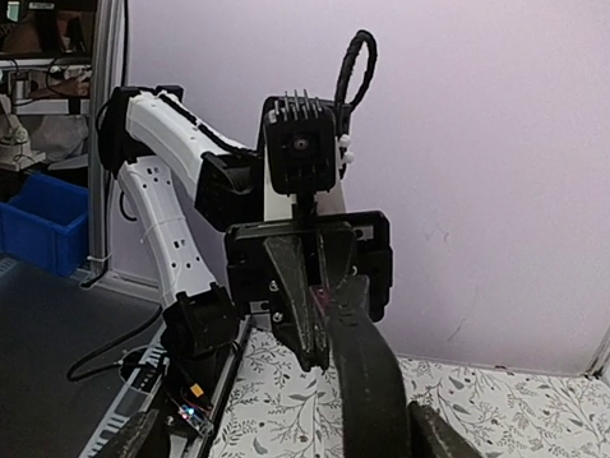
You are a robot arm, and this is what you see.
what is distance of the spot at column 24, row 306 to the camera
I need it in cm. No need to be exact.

Approximately 61 cm.

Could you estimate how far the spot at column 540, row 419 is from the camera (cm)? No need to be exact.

Approximately 59 cm.

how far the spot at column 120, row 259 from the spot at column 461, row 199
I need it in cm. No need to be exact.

Approximately 60 cm.

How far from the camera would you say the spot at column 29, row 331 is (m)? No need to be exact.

Approximately 0.56 m.

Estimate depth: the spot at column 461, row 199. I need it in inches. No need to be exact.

Approximately 26 in.

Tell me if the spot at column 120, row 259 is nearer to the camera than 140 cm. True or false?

True.

